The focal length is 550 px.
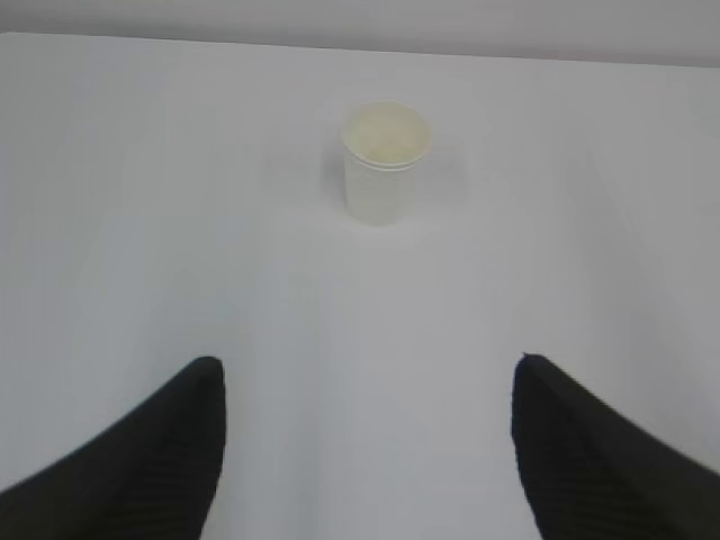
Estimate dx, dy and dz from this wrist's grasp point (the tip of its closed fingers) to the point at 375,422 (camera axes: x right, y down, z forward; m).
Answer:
(0.008, 0.089, 0.273)

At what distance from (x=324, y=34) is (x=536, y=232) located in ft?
1.174

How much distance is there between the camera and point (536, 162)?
0.572m

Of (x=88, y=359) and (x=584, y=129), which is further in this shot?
(x=584, y=129)

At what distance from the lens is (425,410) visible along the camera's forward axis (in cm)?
40.3

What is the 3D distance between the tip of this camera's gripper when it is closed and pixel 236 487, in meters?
0.276

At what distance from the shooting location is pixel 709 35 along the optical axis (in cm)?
67.9

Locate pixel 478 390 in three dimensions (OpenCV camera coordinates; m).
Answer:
(0.089, 0.104, 0.416)

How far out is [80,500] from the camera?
6.9cm

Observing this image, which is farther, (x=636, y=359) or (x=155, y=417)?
(x=636, y=359)

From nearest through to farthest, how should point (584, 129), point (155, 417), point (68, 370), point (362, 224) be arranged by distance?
point (155, 417), point (68, 370), point (362, 224), point (584, 129)

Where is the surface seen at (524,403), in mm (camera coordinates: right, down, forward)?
(33, 30, 111)

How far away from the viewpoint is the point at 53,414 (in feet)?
1.223

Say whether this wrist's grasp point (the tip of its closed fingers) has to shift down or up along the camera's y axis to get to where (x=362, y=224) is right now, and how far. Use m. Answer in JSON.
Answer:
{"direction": "up", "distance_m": 0.056}

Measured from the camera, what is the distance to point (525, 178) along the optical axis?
0.557 metres

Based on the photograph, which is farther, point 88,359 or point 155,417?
point 88,359

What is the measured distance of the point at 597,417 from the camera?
0.090 metres

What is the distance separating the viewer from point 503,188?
546 mm

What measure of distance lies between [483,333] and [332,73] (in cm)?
35.4

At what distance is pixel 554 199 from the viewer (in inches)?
21.32

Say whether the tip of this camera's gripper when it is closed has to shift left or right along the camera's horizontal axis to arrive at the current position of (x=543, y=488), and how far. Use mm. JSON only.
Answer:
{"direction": "right", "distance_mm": 32}

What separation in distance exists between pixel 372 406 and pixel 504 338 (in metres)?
0.123

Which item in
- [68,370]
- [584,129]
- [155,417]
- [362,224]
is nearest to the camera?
[155,417]

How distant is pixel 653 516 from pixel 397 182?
37.6cm

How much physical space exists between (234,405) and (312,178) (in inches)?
9.11

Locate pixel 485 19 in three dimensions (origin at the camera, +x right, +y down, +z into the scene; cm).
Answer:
(14.8, -27.4, 65.9)

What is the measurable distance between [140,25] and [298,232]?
0.368 metres
